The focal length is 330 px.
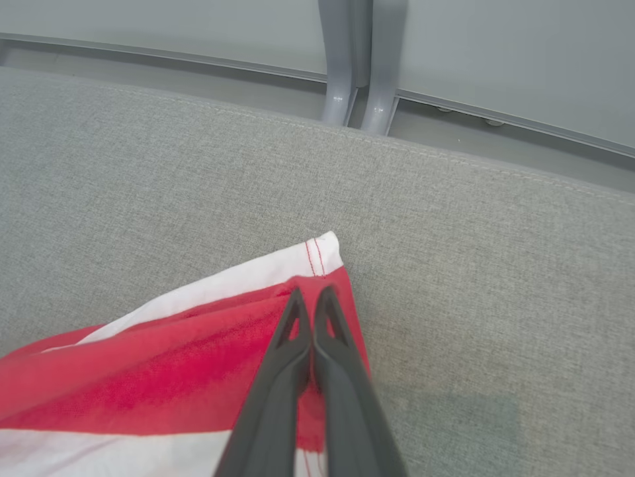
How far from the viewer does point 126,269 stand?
0.189 metres

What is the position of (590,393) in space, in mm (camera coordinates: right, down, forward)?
(127, 72, 147)

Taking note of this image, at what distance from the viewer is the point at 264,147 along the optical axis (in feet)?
0.697

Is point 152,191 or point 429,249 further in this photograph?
point 152,191

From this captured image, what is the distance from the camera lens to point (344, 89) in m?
0.506

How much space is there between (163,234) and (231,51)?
1.569 feet

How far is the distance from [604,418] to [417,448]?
87 mm

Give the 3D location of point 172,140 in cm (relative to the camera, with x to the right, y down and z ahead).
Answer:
(-9.8, -6.6, 22.1)

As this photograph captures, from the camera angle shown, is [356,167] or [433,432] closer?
[433,432]

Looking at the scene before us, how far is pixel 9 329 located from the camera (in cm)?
18.4

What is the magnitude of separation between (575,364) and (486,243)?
70mm

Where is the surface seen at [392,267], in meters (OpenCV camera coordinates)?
(0.040, 0.016, 0.176)

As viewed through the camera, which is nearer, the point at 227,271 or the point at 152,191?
the point at 227,271

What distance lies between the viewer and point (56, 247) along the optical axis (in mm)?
200

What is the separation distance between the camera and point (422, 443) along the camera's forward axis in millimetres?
147

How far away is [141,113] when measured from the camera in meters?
0.234

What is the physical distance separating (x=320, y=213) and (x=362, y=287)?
0.050 meters

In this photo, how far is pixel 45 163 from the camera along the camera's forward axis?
0.747 feet

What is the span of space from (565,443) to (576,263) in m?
0.086

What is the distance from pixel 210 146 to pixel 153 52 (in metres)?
0.529

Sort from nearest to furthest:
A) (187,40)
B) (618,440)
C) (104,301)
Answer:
(618,440)
(104,301)
(187,40)

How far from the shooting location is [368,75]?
0.493 m

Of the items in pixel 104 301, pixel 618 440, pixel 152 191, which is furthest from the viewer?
pixel 152 191
